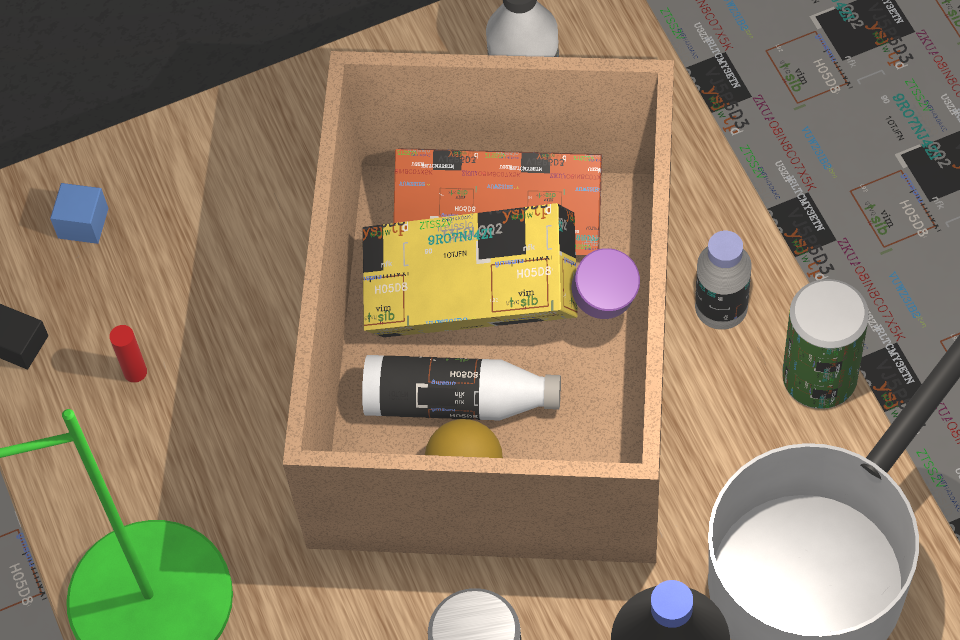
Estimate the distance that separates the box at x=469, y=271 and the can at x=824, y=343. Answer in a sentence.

In the real scene, the box at x=469, y=271 and the can at x=824, y=343 are separated by 0.31 meters, point to point.

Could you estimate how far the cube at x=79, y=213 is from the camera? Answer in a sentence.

The camera sees the cube at x=79, y=213 at a depth of 2.26 meters.

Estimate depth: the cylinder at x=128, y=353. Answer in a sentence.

The cylinder at x=128, y=353 has a depth from the camera of 2.17 meters.

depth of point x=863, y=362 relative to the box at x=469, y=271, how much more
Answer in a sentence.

In this image, point x=863, y=362 is behind the box at x=469, y=271 by roughly 0.80 meters.

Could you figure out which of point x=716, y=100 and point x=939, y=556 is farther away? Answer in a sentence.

Depth comparison of point x=716, y=100 and point x=939, y=556: the farther is point x=716, y=100.

